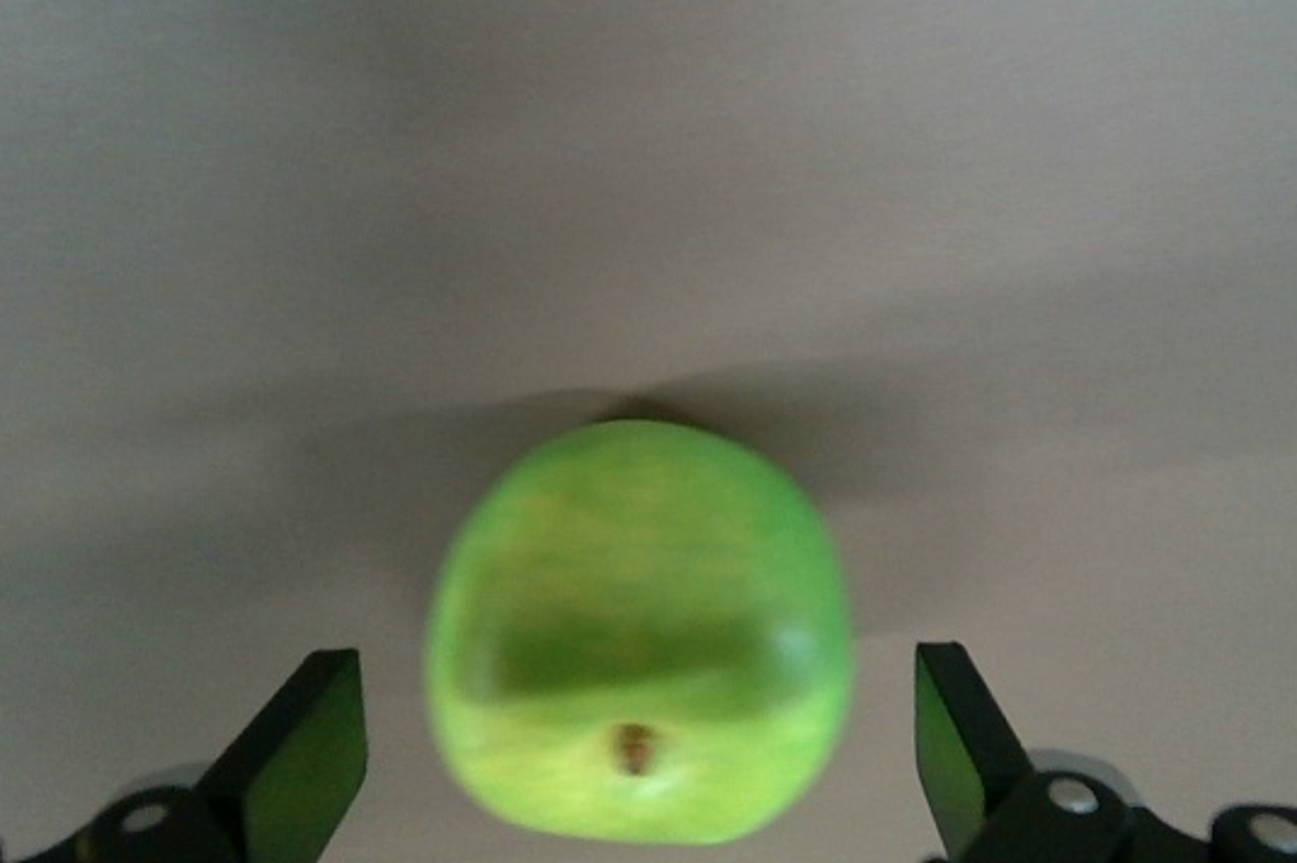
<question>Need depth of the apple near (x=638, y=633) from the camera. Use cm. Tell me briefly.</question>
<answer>About 15.6 cm.</answer>
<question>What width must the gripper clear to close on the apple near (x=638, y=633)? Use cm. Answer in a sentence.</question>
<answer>I'd say 7.8 cm.</answer>
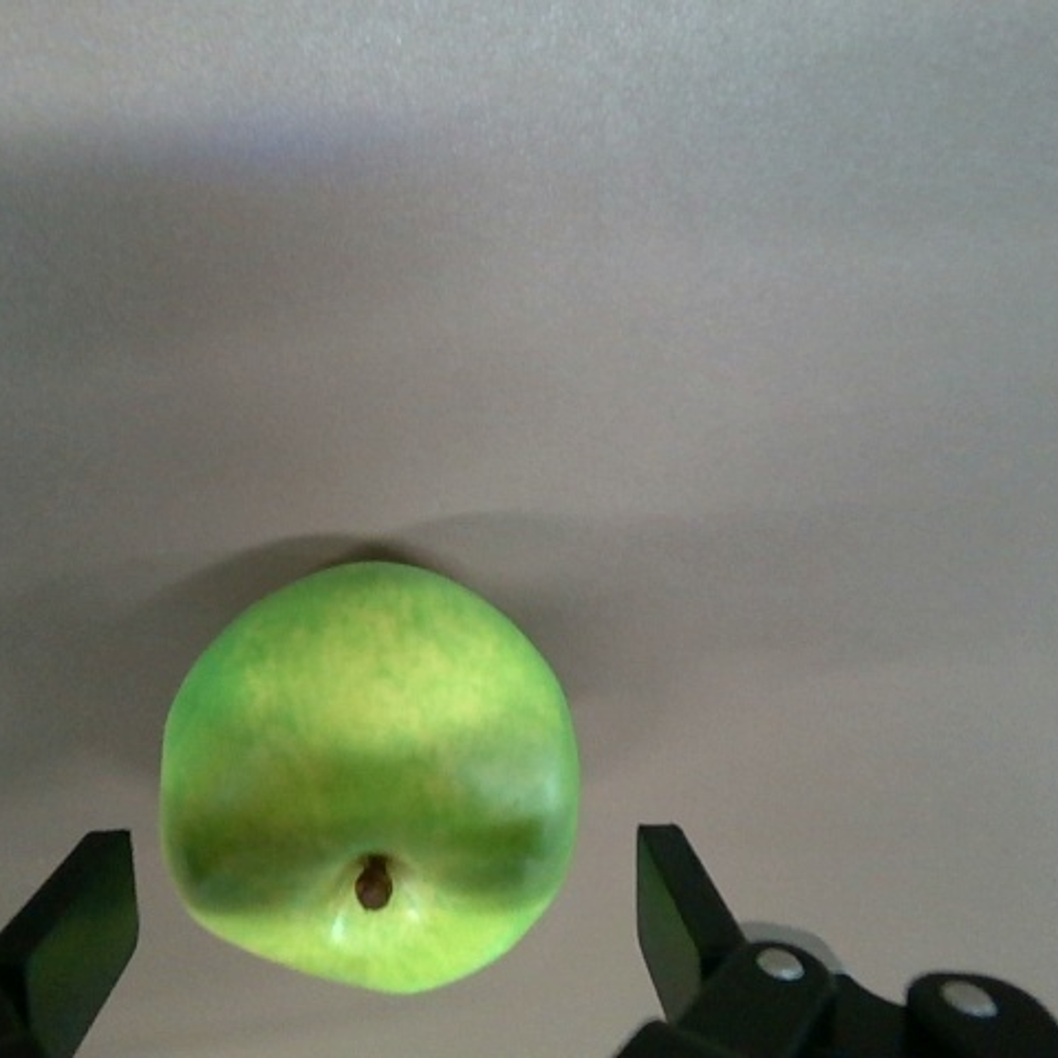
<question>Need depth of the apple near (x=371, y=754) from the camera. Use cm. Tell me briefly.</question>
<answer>About 14.1 cm.</answer>
